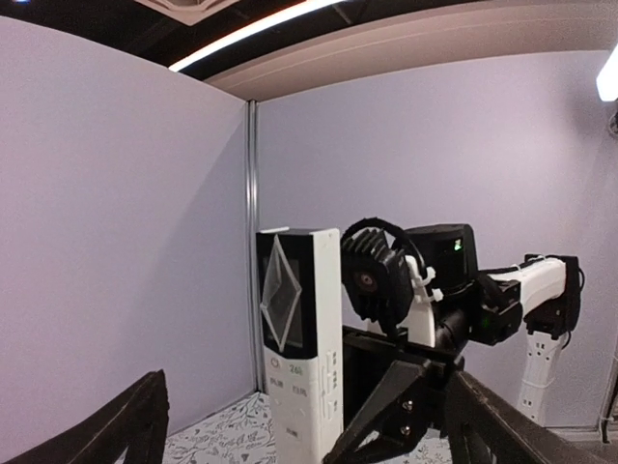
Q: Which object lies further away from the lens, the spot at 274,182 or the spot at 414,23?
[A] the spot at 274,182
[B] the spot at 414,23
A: [B] the spot at 414,23
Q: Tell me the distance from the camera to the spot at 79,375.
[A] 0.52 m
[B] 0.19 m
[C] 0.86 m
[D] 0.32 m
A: [A] 0.52 m
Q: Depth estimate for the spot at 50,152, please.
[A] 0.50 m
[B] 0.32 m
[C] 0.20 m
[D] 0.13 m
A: [A] 0.50 m
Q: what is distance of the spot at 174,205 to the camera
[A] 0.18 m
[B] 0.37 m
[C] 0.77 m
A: [C] 0.77 m
